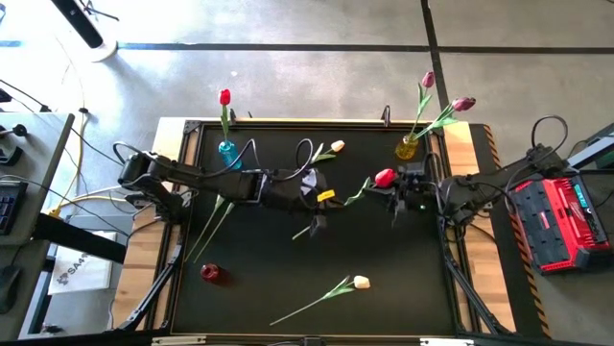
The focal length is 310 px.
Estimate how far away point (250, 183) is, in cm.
67.1
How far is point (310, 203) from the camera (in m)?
0.69
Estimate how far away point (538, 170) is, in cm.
68.0
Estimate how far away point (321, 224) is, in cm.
64.7
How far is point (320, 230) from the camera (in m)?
0.65
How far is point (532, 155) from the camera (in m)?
0.70
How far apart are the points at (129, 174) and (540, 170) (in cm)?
91.2
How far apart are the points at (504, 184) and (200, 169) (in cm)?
67.0
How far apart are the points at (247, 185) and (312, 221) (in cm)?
16.2
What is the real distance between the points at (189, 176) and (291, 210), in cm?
23.3
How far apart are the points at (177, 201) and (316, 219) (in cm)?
47.3
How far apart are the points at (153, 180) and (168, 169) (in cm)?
4.5
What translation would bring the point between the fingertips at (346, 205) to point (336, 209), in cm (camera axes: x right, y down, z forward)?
-2.7, 0.8, -1.2
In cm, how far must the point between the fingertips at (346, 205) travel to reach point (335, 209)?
3.4
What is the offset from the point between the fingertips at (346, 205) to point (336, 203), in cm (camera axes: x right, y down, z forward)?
-2.8, -0.7, -2.2
